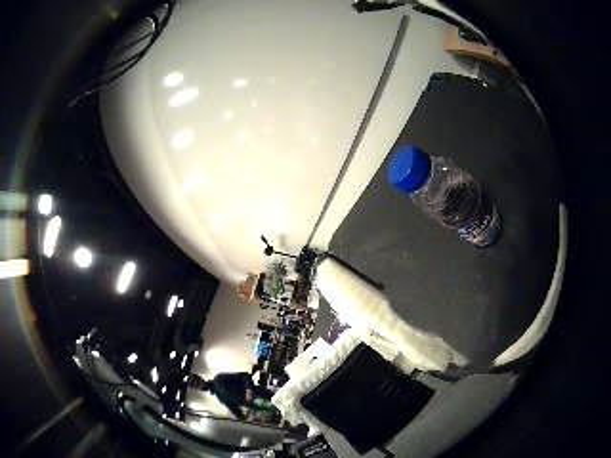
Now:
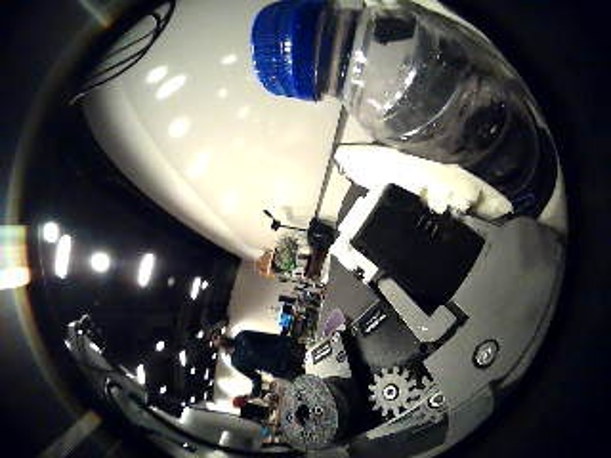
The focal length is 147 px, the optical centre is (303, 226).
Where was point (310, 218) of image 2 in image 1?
[301, 247]
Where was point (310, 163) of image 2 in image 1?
[310, 199]
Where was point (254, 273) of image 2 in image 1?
[234, 298]
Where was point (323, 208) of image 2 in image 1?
[315, 239]
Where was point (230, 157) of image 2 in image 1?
[238, 183]
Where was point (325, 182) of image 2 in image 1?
[320, 216]
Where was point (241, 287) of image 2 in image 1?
[217, 311]
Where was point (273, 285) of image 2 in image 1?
[253, 312]
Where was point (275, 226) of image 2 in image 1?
[269, 250]
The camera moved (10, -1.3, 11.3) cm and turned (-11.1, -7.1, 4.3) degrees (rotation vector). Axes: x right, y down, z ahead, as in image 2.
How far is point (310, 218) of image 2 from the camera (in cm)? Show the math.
Same point in image 1: (301, 247)
Lens distortion: small
Without the rotation = (301, 247) rotated by (11.1, 7.1, -4.3) degrees = (320, 218)
Disparity in x = 320 - 310 = 10 px
Pixels from centre = 320 - 303 = 17 px
Depth = (focal length · move right - pixels from centre · move ahead) / disparity = (147 · 10 - 17 · 11.3) / 10 = (1470 - 192.1) / 10 = 1277.9 / 10 = 127.8 cm
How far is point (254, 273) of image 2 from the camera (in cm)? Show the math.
Same point in image 1: (234, 298)
Lens distortion: too large to triangulate
Depth by eye ≈ 638.8 cm
